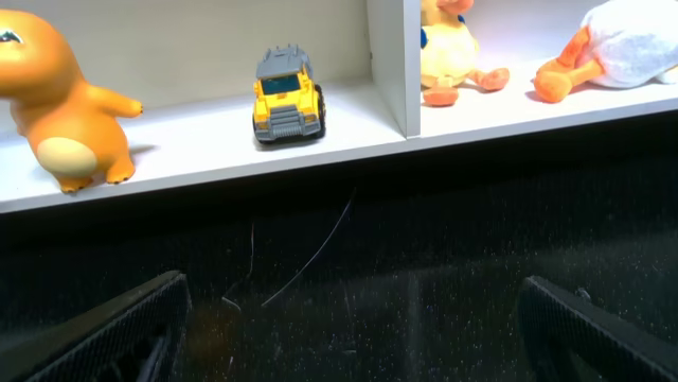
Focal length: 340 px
<question>Project the fingertip-to-yellow truck at 288,116 vector onto the approach axis: how long is it?
Options: 14cm | 22cm | 8cm | 5cm</question>
<answer>22cm</answer>
<question>vertical distance from gripper axis to the white plush duck at 620,53 (gripper frame)?
Options: down: 5cm | up: 5cm</question>
<answer>up: 5cm</answer>
<question>Is the yellow truck at 288,116 within 4cm of the gripper's line of approach?
Options: No | Yes</question>
<answer>No</answer>
<question>how much to move the arm left or right and up or down so it lines up with the yellow plush duck at 448,41
Options: right: 10cm, down: 6cm | left: 10cm, up: 6cm | left: 10cm, down: 6cm | right: 10cm, up: 6cm</question>
<answer>right: 10cm, up: 6cm</answer>
<question>How much does the wrist need to advance for the fingertips to be even with the yellow plush duck at 448,41?
Options: 63cm | 31cm</question>
<answer>31cm</answer>
<question>From the wrist camera, does the white plush duck at 620,53 show up left or right of the gripper?
Options: right | left</question>
<answer>right</answer>
<question>Looking down the gripper's axis, how far ahead of the tips is the white plush duck at 620,53?
Options: 25cm | 15cm</question>
<answer>25cm</answer>
